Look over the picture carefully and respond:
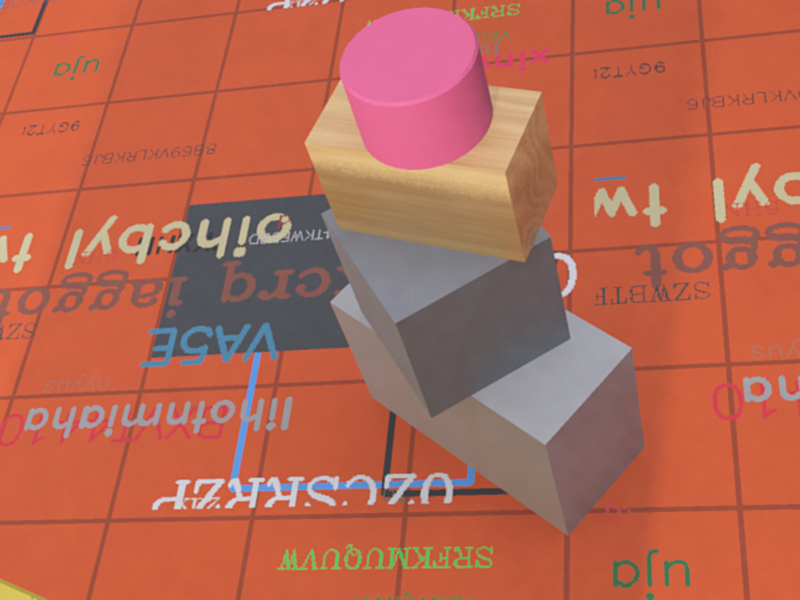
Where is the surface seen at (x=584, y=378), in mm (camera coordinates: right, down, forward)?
(50, 21, 336)

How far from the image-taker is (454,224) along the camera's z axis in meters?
0.31

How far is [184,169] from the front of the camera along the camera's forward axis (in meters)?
0.50

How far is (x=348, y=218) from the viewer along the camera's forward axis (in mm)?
322

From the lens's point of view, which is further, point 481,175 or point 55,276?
point 55,276

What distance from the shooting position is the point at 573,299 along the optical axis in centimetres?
42.0

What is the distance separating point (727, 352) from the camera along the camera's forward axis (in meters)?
0.39

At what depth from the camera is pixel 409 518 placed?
1.258 ft

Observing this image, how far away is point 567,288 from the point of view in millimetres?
423

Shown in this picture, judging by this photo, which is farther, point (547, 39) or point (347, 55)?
point (547, 39)

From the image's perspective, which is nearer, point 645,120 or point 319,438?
point 319,438

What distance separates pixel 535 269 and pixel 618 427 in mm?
67

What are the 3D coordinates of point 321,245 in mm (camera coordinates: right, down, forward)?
(-29, -20, 460)

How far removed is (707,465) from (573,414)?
65 mm

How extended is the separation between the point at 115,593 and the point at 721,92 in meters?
0.28

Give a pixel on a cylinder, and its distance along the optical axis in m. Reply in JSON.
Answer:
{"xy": [417, 88], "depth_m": 0.272}

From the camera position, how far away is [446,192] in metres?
0.30

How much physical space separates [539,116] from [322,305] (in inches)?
6.49
